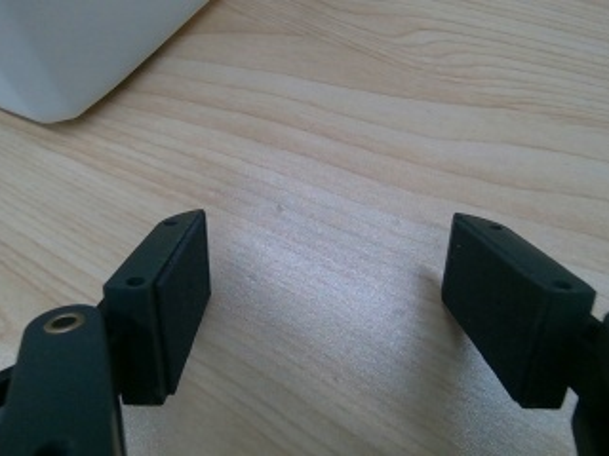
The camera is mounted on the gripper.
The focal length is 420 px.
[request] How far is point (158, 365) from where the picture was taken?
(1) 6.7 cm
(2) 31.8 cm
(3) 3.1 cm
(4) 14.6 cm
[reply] 1
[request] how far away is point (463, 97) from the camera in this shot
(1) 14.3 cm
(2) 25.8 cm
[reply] 1
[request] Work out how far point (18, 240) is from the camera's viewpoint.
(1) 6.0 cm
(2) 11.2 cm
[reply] 2
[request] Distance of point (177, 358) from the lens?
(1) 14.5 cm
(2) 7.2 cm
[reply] 2
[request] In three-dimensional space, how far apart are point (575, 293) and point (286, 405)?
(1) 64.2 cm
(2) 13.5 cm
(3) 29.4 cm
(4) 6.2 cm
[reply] 4
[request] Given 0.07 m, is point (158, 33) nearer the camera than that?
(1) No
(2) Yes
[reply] 1
